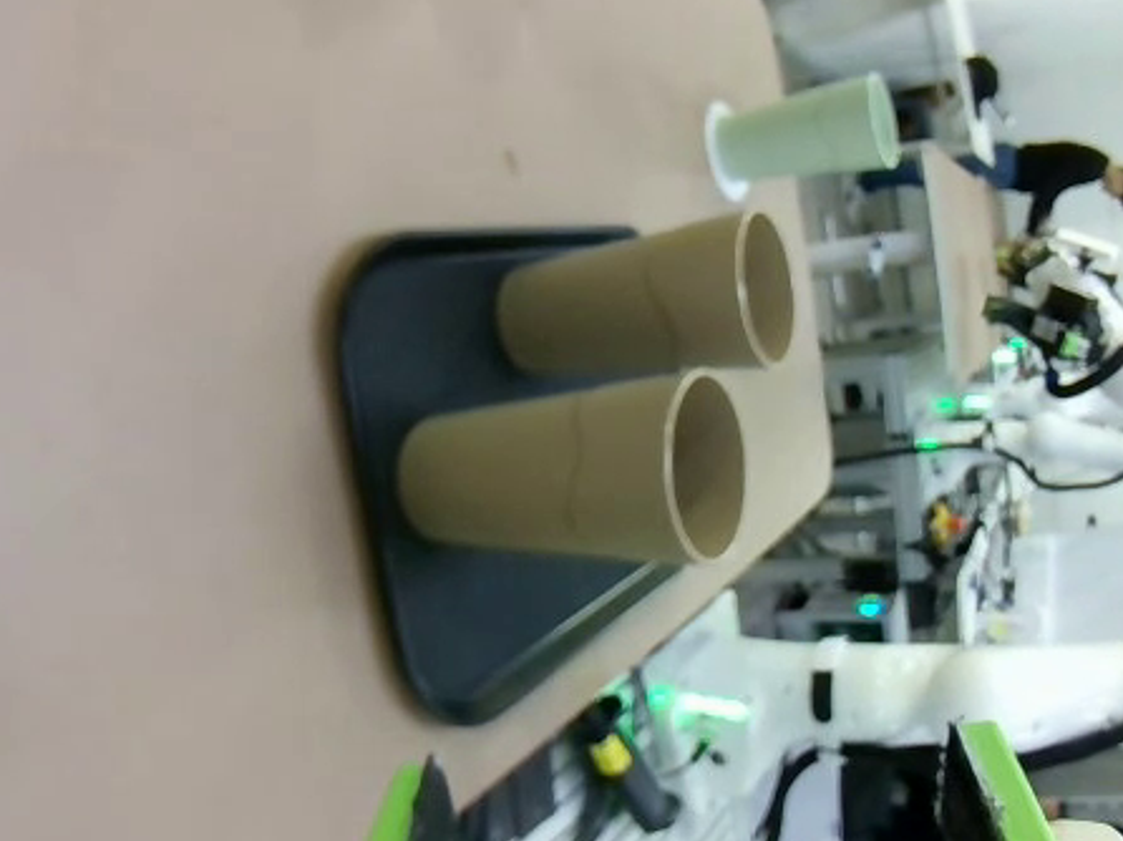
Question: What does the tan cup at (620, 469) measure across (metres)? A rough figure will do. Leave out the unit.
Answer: 0.07

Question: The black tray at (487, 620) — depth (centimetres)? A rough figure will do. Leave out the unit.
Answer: 51

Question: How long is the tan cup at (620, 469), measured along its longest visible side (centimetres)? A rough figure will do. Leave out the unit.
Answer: 17

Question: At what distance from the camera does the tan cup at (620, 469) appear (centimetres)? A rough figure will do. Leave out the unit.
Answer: 37

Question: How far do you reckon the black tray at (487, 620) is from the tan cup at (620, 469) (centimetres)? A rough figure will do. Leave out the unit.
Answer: 18

